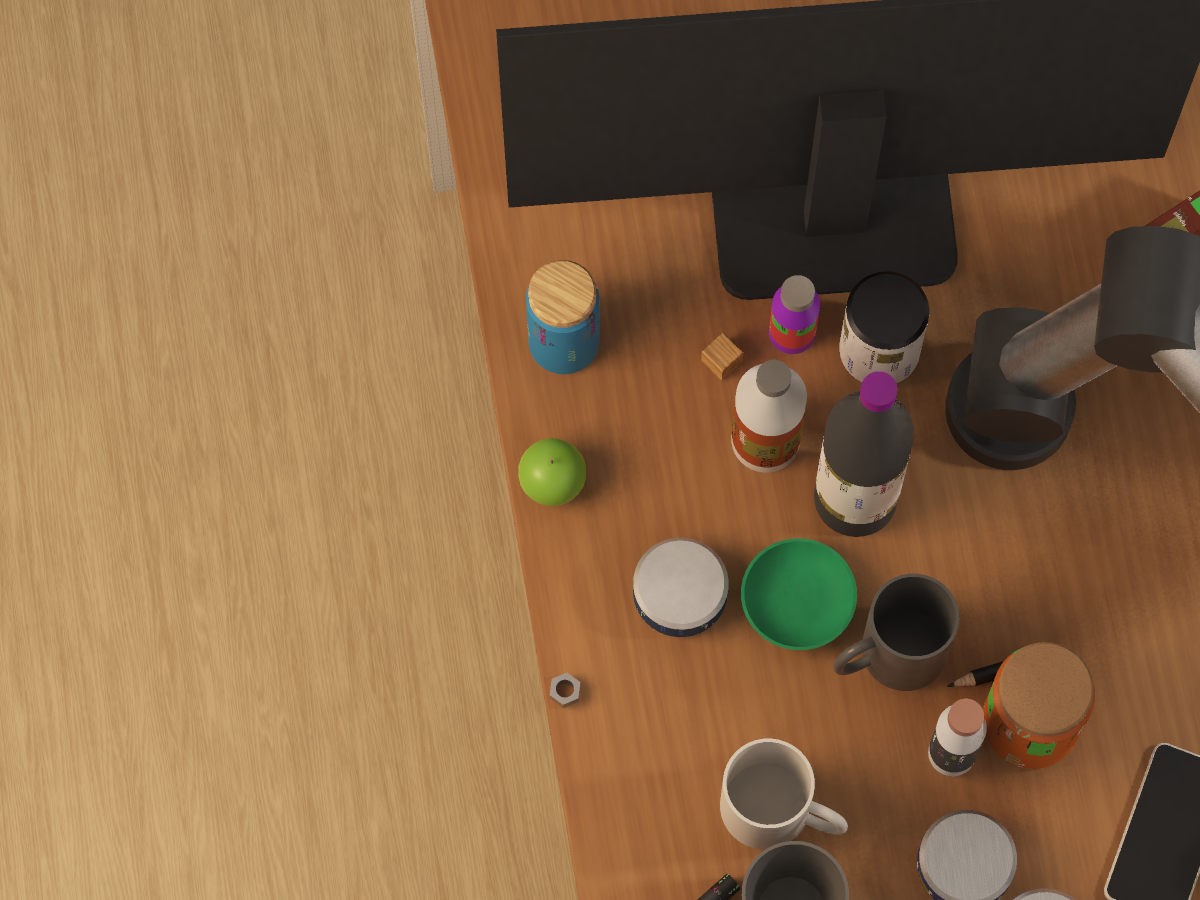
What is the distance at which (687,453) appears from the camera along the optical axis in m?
3.33

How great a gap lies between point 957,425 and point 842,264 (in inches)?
7.59

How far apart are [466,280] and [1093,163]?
92.7 centimetres

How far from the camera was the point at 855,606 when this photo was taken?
3.26 m

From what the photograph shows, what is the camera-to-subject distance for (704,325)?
3.37m

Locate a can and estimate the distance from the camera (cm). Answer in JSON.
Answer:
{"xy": [680, 587], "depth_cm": 325.4}

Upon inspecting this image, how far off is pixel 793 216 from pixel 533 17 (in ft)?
1.04

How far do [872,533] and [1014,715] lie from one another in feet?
0.85

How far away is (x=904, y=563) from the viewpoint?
3297 millimetres

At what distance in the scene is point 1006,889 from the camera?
317.8 cm

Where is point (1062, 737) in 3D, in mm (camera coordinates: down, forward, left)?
(246, 3138, -396)

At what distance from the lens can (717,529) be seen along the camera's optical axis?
3.31 m

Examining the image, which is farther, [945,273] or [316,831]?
[316,831]

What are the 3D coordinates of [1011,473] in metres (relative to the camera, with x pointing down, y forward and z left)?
(0.021, 3.323, -0.373)

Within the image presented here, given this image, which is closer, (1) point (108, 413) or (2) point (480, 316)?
(2) point (480, 316)

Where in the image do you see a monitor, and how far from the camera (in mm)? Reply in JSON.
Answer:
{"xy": [837, 118], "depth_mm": 3128}

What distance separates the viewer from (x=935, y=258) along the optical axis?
11.079 ft

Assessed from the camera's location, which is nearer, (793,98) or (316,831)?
(793,98)

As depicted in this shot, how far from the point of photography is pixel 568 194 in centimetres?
330.8
